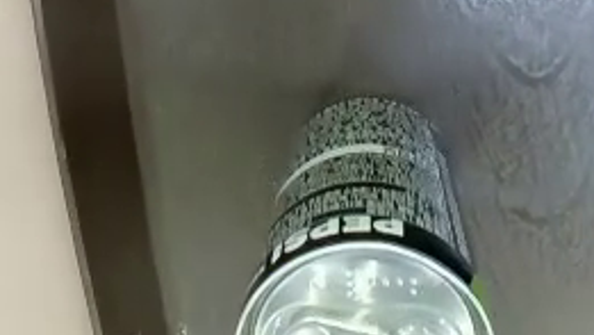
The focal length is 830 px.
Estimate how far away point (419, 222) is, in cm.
16.5
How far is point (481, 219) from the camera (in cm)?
27.8
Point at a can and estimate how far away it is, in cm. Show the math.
Pixel: (365, 333)
Edge pixels: (239, 319), (467, 255)
Apparent size = √((467 - 239)² + (319 - 255)²) = 237 px
Physical size ≈ 4.7 cm
Distance from the camera = focal length × physical size / apparent size = 830 × 4.7 / 237 = 16.5 cm
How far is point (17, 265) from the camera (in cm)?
29.0
